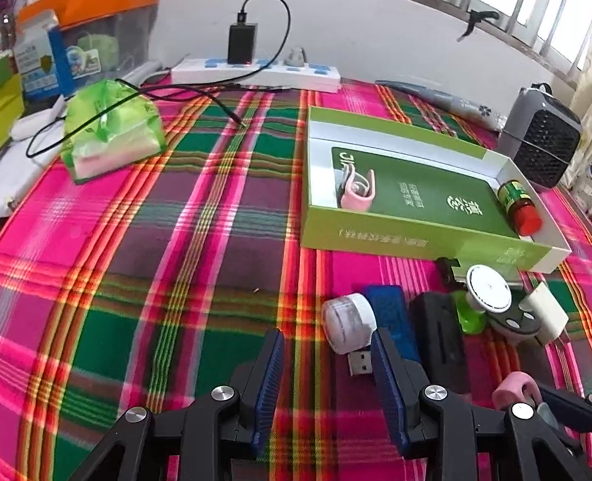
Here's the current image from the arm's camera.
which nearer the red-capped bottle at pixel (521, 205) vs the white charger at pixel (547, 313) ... the white charger
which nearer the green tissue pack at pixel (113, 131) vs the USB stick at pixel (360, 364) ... the USB stick
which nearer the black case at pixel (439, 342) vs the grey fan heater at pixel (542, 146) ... the black case
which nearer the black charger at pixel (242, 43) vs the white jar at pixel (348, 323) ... the white jar
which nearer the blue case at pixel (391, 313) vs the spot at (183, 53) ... the blue case at pixel (391, 313)
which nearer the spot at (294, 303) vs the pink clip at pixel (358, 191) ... the spot at (294, 303)
